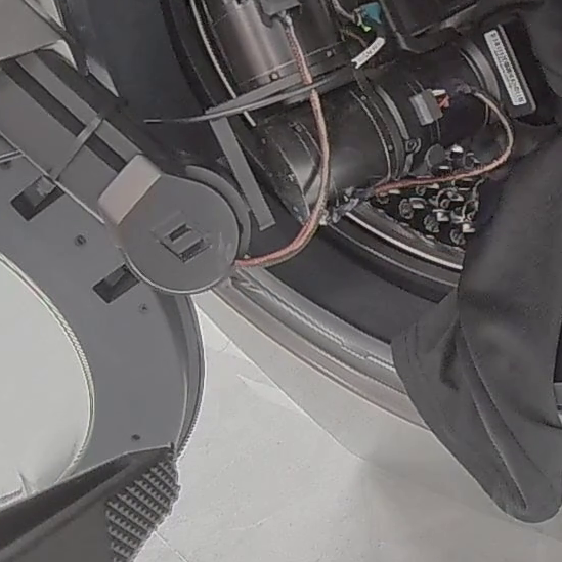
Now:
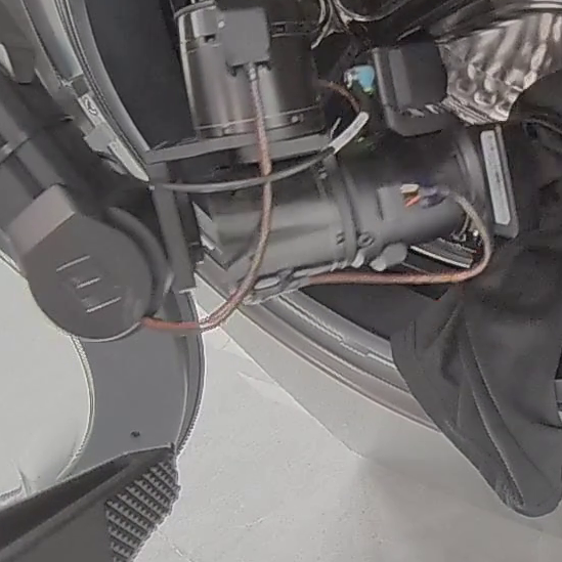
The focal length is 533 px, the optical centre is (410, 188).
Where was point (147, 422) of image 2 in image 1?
[148, 424]
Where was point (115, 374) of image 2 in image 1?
[114, 376]
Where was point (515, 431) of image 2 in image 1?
[516, 432]
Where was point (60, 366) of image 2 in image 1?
[60, 369]
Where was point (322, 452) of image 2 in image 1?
[322, 455]
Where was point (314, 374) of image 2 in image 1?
[314, 376]
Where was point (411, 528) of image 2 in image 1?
[410, 531]
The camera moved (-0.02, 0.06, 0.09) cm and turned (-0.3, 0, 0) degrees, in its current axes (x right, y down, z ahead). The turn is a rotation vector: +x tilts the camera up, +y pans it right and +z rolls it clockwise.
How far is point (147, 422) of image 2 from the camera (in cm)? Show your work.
In image 1: (148, 424)
Lens distortion: too large to triangulate
Depth by eye: about 37.1 cm
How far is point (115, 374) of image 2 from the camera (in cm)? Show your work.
In image 1: (114, 376)
Lens distortion: too large to triangulate
Depth by eye: about 34.5 cm
